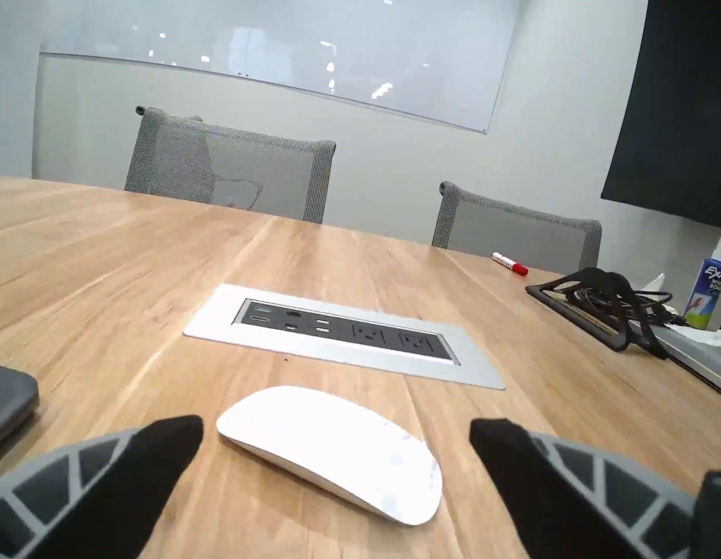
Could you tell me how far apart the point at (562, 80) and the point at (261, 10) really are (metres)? 1.684 m
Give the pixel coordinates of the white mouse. (329, 454)
